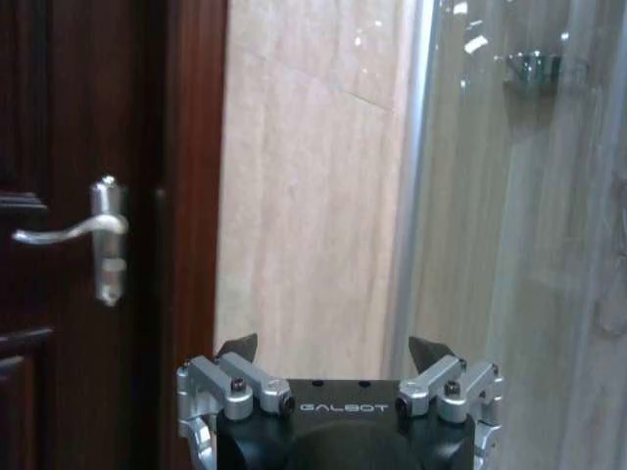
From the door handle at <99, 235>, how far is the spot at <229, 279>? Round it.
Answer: 19 cm
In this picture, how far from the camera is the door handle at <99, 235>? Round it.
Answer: 46 cm
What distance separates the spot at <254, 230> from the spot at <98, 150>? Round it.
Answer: 24 cm
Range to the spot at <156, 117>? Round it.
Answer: 47 cm
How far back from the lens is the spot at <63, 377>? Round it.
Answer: 46 cm
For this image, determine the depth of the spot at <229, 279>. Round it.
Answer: 52 cm
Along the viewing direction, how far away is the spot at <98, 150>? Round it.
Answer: 46 cm
